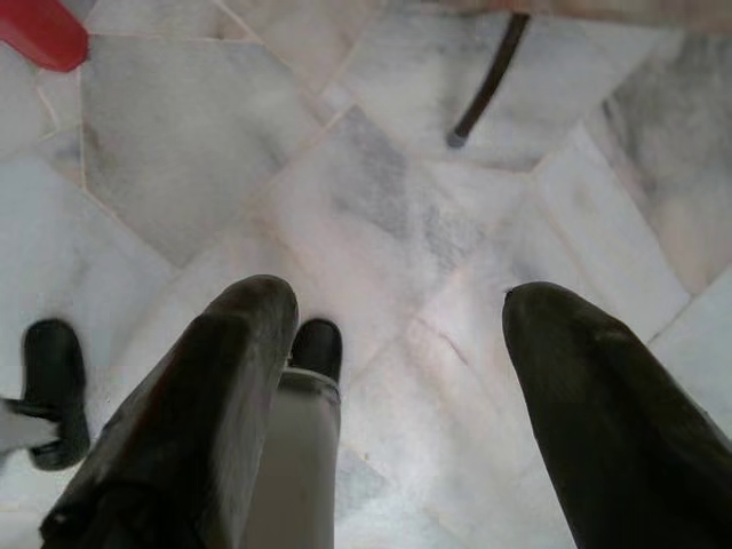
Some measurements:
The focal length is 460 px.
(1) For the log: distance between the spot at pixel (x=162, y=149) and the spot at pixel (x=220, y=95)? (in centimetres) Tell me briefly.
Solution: Going straight from the spot at pixel (x=162, y=149) to the spot at pixel (x=220, y=95) covers 10.8 centimetres.
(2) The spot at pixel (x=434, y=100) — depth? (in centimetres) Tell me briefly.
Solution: Looking through the camera, the spot at pixel (x=434, y=100) is about 64.1 centimetres away.
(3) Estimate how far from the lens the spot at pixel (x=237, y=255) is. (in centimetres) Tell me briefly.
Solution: The depth of the spot at pixel (x=237, y=255) is 63.6 centimetres.
